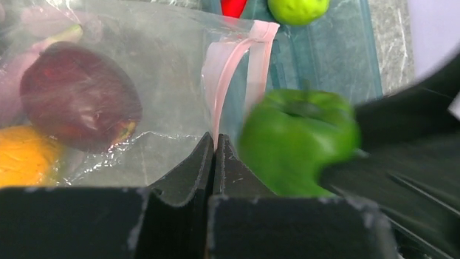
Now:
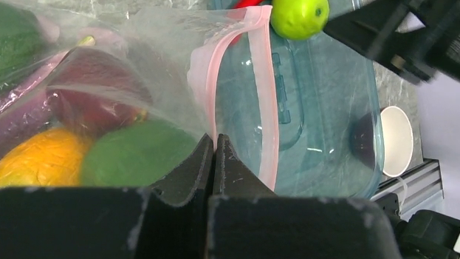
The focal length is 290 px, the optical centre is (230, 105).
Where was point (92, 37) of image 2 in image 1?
[77, 24]
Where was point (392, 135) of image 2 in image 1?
hidden
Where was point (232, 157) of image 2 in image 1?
on the gripper
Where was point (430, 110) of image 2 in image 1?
hidden
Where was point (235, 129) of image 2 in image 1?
[233, 120]
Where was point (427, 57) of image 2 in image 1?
moved
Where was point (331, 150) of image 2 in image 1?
hidden
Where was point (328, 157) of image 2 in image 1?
hidden
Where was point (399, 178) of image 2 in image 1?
hidden
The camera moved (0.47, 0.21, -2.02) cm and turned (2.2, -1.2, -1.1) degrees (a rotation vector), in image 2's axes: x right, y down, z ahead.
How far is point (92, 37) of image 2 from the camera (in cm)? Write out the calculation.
In image 1: (77, 24)
Lens distortion: small
Without the rotation = (77, 24) rotated by (-2.2, 1.2, 1.1) degrees = (88, 34)
Parallax in x = 88 - 92 = -4 px, too small to triangulate
Depth by eye ≈ 29.2 cm
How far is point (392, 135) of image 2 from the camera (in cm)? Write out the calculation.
In image 1: hidden, so can't triangulate
Depth by eye ≈ 50.8 cm
